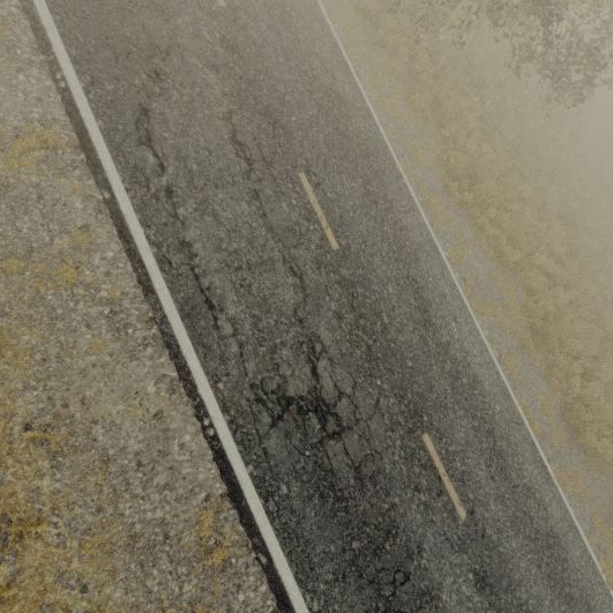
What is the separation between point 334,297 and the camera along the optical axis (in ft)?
23.7

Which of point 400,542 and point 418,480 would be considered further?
point 418,480

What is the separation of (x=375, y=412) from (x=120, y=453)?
4.34 meters

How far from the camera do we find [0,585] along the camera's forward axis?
12.1ft

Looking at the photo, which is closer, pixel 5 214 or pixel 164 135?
pixel 5 214

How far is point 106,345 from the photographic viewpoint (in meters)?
4.98

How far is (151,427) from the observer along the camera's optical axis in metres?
4.98

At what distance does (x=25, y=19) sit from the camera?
5732 millimetres

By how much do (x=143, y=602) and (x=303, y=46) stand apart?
37.1ft

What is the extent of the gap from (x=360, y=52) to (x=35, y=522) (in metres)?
13.1

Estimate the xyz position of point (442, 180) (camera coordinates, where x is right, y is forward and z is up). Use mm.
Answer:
(4047, 11460, 3758)

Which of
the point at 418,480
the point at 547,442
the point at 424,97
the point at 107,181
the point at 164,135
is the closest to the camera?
the point at 107,181

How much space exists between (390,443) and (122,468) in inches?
179

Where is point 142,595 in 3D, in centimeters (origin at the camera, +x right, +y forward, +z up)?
(-203, 436, -356)

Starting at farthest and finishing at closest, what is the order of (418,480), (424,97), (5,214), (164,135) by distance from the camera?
(424,97)
(418,480)
(164,135)
(5,214)

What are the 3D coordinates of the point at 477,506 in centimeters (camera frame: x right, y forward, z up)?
(343, 761, -405)

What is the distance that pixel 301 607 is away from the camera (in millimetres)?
5213

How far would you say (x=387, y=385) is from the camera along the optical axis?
727 centimetres

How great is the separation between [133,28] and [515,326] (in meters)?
11.4

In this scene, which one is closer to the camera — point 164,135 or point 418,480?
point 164,135

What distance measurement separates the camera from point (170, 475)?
194 inches

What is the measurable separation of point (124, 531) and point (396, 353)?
555cm

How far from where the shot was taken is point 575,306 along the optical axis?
1366 cm
